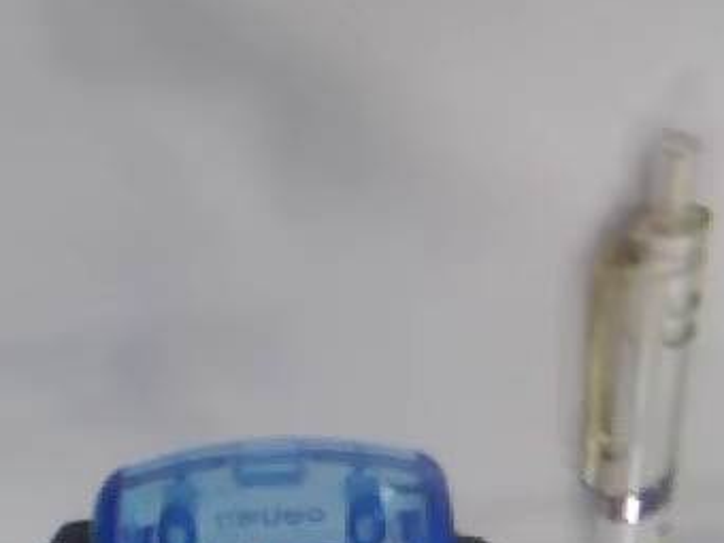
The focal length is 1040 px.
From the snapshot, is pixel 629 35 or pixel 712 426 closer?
pixel 629 35

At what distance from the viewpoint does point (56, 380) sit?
0.505ft

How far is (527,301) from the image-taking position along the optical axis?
16.4cm

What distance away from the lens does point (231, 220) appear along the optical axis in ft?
0.489

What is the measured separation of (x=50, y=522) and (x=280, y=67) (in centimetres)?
8.1

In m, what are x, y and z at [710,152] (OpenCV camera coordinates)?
(0.050, -0.017, 0.160)

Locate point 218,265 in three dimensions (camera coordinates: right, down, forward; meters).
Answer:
(-0.021, -0.001, 0.151)

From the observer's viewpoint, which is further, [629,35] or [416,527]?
[629,35]

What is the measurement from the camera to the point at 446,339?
16.4cm

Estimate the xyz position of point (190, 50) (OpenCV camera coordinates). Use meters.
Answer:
(-0.023, -0.029, 0.138)

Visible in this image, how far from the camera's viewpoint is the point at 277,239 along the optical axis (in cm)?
15.2

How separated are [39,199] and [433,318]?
0.201ft

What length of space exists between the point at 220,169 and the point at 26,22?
32mm

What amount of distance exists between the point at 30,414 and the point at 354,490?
0.244ft

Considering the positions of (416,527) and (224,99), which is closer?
(416,527)

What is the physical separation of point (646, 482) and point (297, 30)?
0.297 feet

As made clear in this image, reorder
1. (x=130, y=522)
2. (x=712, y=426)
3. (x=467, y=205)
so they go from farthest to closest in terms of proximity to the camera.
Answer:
(x=712, y=426)
(x=467, y=205)
(x=130, y=522)

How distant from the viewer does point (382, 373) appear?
0.539ft

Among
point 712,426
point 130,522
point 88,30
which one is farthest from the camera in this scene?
point 712,426

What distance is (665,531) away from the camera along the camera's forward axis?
0.179m

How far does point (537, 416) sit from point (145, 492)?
0.089 meters

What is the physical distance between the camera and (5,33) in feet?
0.435

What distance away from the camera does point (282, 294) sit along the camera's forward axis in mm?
155
